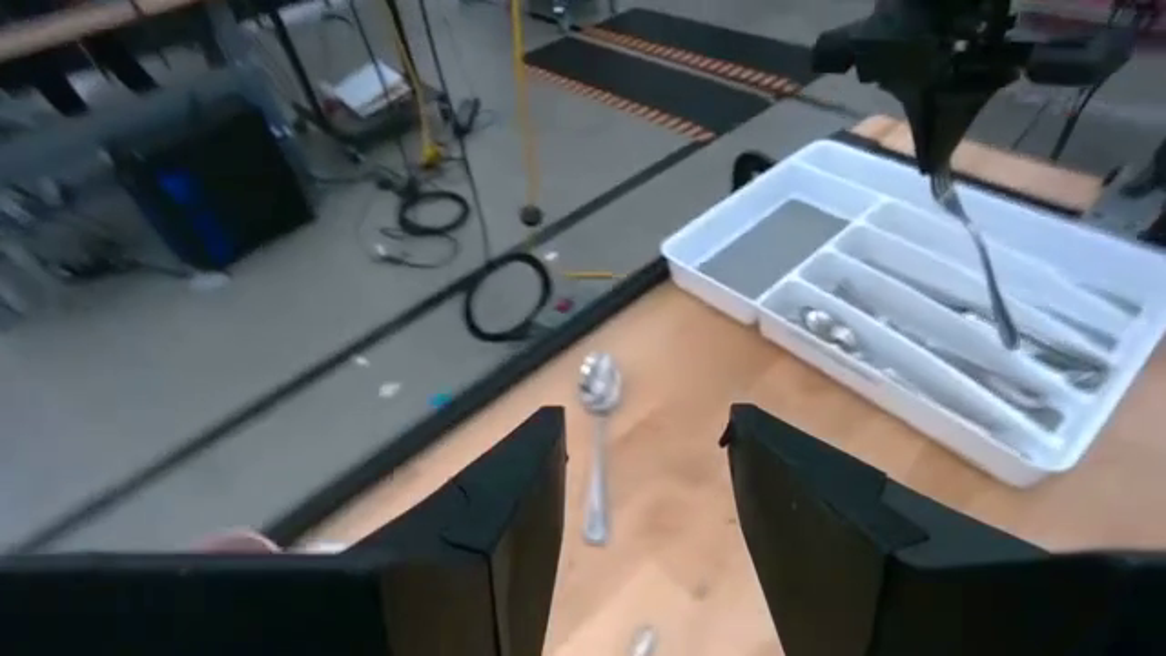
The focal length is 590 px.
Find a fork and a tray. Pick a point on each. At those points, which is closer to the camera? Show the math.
Fork: at (944, 197), depth ≈ 48.2 cm
Tray: at (828, 252), depth ≈ 58.9 cm
Depths: 48.2 < 58.9
Answer: fork
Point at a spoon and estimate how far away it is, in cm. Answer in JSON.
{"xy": [602, 381], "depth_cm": 54.0}
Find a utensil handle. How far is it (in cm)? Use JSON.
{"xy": [596, 527], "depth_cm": 45.8}
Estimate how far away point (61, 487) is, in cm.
160.6
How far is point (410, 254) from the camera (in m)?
2.170
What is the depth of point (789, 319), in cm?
55.7
